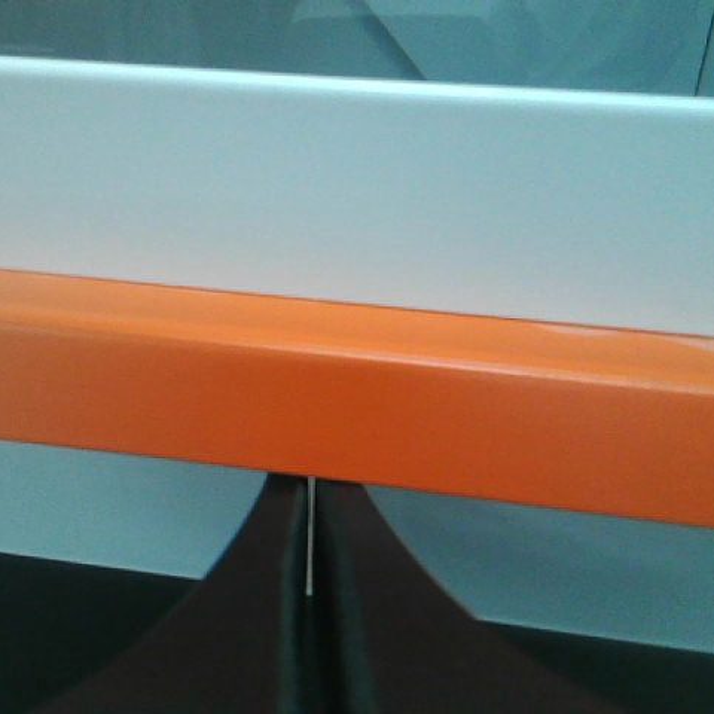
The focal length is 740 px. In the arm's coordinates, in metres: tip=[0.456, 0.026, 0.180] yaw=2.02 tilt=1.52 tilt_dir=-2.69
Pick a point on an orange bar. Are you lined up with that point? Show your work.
Orange bar: pixel (308, 403)
Where the gripper would land, going straight down: (310, 517)
Error right in the picture ~ -0.001 m
Error up in the picture ~ -0.005 m (as if seen from straight overhead; perspective puts the point's pixel above the landing spot)
Picture right, in the arm's axes = (cos(yaw), sin(yaw)) = (cos(2.02), sin(2.02)) = (-0.434, 0.901)
Picture up, in the arm's axes = (-sin(yaw), cos(yaw)) = (-0.901, -0.434)
Move = error right * picture right + error up * picture up = -0.001 * (-0.434, 0.901) + (-0.005) * (-0.901, -0.434) = (0.005, 0.001) m
Target = tip + move = (0.456, 0.026) + (0.005, 0.001) = (0.461, 0.027) m
Length of the move = sqrt(0.005**2 + 0.001**2) = 0.005 m
Lined up (within 0.02 m)? 0.005 < 0.02, so yes
